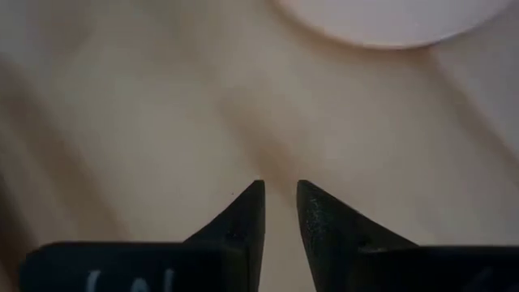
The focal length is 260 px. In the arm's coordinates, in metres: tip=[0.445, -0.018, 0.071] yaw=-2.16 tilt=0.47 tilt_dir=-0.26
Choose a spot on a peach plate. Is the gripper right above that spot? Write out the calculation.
Peach plate: at (389, 16)
Going straight down, the gripper lands at: (294, 186)
Offset right in the image ≈ 0.069 m
Offset up in the image ≈ 0.117 m
Image right, in the arm's axes = (cos(yaw), sin(yaw)) = (cos(-2.16), sin(-2.16)) = (-0.556, -0.831)
Image up, in the arm's axes = (-sin(yaw), cos(yaw)) = (0.831, -0.556)
Move = offset right × image right + offset up × image up = 0.069 × (-0.556, -0.831) + 0.117 × (0.831, -0.556) = (0.059, -0.122) m
New position = tip + move = (0.445, -0.018) + (0.059, -0.122) = (0.504, -0.140) m
Distance to move = √(0.059² + (-0.122)²) = 0.136 m
Lined up (within 0.02 m)? 0.136 ≥ 0.02, so no
